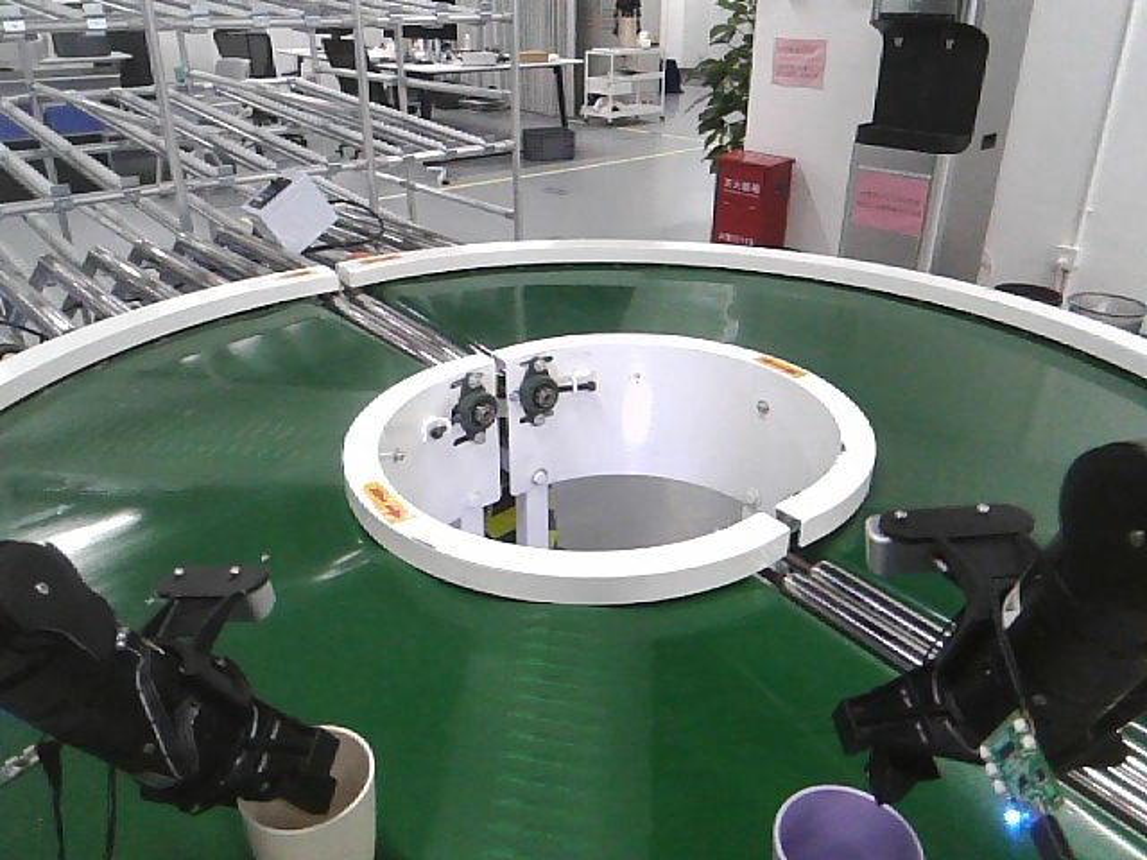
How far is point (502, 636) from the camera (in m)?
0.787
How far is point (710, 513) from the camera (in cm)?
243.1
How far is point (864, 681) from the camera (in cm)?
74.3
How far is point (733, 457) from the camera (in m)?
1.322
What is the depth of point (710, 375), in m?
1.300
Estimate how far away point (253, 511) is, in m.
0.982
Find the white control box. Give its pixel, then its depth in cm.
(293, 214), 202.3 cm
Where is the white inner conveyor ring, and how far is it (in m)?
(581, 468), 1.402 m
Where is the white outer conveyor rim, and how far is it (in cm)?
(27, 366), 124.1 cm
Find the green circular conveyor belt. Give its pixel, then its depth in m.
(965, 405), 1.238 m
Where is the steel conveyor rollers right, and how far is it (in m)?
(909, 635), 0.807 m
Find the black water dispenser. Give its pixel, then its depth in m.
(913, 196), 3.320 m
